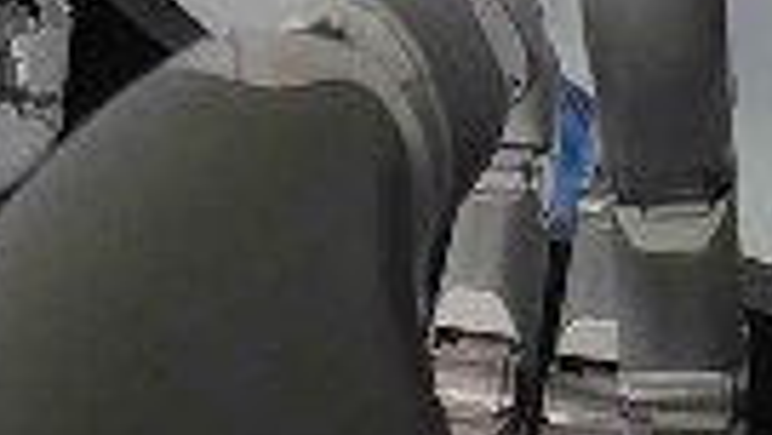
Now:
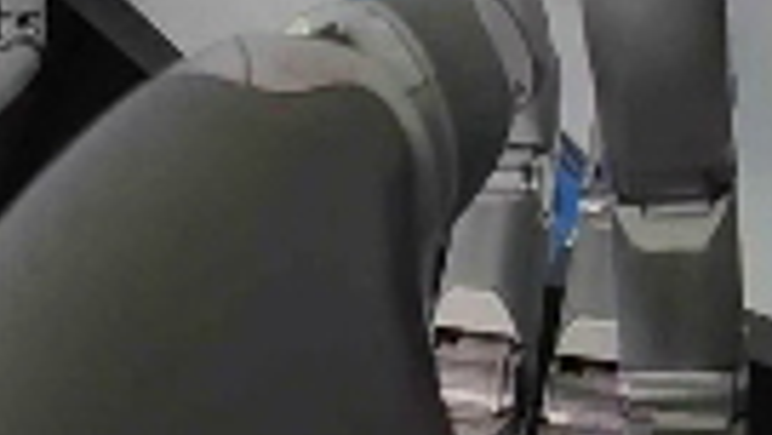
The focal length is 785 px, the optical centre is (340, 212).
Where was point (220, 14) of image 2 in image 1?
out of view
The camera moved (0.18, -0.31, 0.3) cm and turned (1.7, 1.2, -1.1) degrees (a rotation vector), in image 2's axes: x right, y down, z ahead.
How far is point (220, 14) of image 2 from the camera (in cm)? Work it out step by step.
Same point in image 1: out of view, so can't triangulate
Depth ~ 36.0 cm
